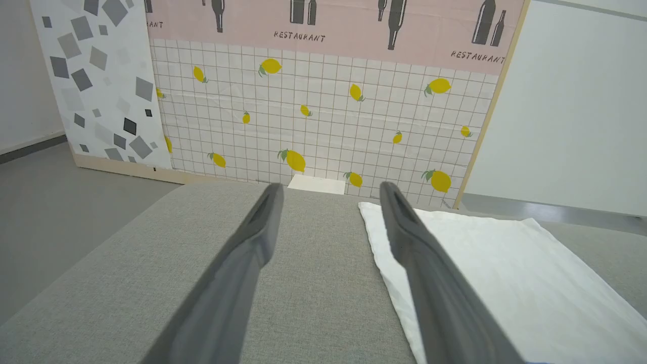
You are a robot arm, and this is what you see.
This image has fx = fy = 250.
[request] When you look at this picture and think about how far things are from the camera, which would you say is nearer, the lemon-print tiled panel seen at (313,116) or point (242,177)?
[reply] The lemon-print tiled panel seen at (313,116).
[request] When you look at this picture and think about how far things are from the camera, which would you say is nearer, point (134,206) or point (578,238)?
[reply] Point (578,238).
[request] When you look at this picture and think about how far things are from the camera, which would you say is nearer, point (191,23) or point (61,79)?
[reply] Point (191,23).
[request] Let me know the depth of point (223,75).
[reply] Approximately 92.7 cm.
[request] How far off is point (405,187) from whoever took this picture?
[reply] Approximately 103.0 cm.
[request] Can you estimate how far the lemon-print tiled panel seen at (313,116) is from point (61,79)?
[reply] Approximately 109.5 cm.
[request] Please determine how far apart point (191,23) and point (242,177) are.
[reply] Approximately 61.0 cm.
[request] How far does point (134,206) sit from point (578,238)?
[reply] Approximately 138.2 cm.
